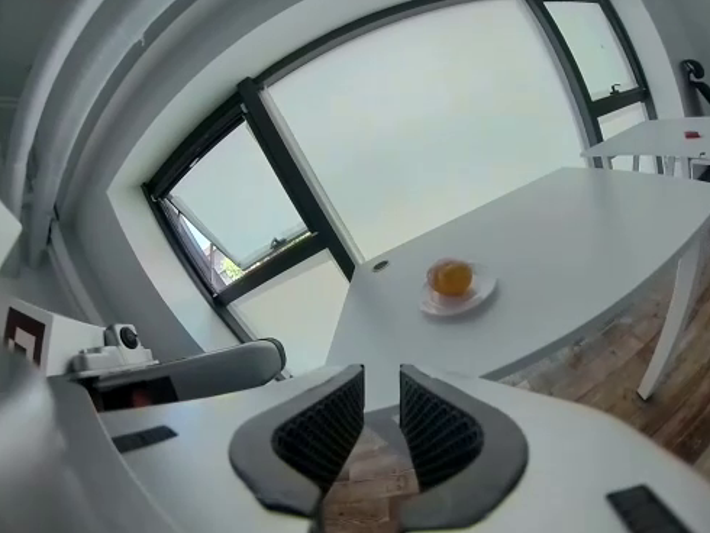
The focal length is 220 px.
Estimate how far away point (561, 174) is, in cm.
62.2
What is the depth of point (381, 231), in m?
1.15
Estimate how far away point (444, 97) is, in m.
0.92
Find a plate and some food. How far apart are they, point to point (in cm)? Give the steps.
Plate: at (436, 304), depth ≈ 38.0 cm
Food: at (449, 277), depth ≈ 34.7 cm
Difference across the image ≈ 5.4 cm
Depth difference = 38.0 - 34.7 = 3.3 cm
Total distance = √(difference across the image² + depth difference²) = √(5.4² + 3.3²) = 6.3 cm
